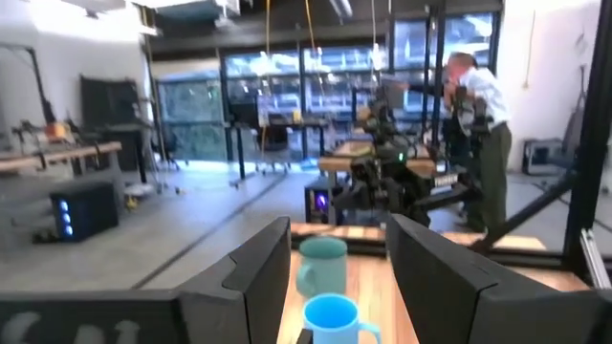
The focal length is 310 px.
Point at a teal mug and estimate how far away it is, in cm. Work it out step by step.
Position in the image: (322, 265)
Opposite edges: (299, 267), (346, 267)
Size in the image = 346 - 299 = 47 px
Physical size ≈ 9.9 cm
Depth = focal length · physical size / size in the image = 310 · 9.9 / 47 = 65.3 cm
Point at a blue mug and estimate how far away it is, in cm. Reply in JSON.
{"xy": [334, 315], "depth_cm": 50.6}
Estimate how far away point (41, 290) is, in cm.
218.5
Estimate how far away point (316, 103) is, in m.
4.792
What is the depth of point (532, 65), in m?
4.034
